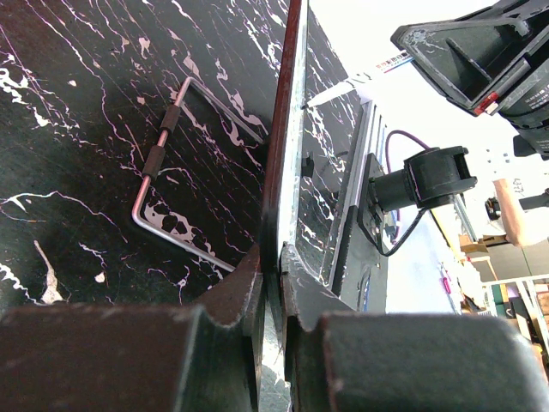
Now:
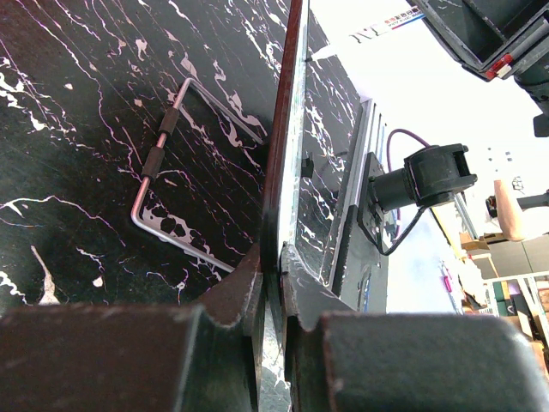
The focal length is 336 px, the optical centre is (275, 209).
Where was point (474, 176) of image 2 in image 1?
[474, 178]
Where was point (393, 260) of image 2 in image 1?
[392, 261]
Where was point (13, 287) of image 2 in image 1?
[16, 282]
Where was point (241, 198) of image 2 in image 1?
[242, 197]
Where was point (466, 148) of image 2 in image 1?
[466, 151]
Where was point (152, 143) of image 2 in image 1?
[154, 141]
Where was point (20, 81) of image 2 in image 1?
[24, 78]
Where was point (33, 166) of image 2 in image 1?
[36, 162]
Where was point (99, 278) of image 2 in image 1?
[102, 274]
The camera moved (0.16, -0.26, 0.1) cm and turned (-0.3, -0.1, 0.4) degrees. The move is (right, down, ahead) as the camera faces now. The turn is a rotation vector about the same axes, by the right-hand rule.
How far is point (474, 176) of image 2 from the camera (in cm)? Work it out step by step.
Same point in image 1: (474, 178)
Lens distortion: small
With the camera's turn undone = (474, 178) rotated by (0.3, 0.1, -0.4) degrees = (475, 175)
Disparity in x = 475 - 474 = 1 px, too small to triangulate
Depth by eye: about 48.1 cm
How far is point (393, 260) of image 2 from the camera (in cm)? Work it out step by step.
Same point in image 1: (392, 261)
Lens distortion: small
With the camera's turn undone = (392, 261) rotated by (0.3, 0.1, -0.4) degrees = (393, 258)
Disparity in y = 258 - 260 = -2 px, too small to triangulate
Depth by eye: about 58.4 cm
